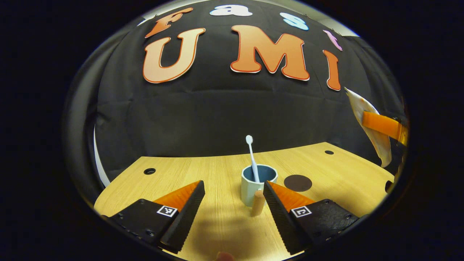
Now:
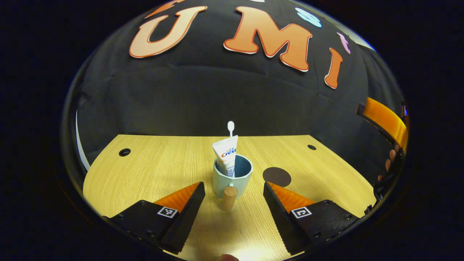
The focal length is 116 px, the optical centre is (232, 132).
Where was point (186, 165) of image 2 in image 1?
[211, 180]
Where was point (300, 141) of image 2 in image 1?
[317, 149]
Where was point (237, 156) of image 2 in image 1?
[258, 166]
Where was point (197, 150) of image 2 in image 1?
[220, 167]
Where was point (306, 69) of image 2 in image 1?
[307, 78]
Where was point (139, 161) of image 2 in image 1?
[165, 178]
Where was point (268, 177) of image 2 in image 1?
[289, 184]
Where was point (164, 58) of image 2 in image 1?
[179, 84]
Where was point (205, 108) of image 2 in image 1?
[224, 128]
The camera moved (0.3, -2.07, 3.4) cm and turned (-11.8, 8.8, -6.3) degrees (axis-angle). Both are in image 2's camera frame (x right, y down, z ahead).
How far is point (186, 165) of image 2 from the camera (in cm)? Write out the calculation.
Match in image 1: (211, 180)
Lens distortion: too large to triangulate
Estimated depth ≈ 33.6 cm
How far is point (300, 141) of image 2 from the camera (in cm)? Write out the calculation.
Match in image 1: (317, 149)
Lens distortion: too large to triangulate
Estimated depth ≈ 59.1 cm
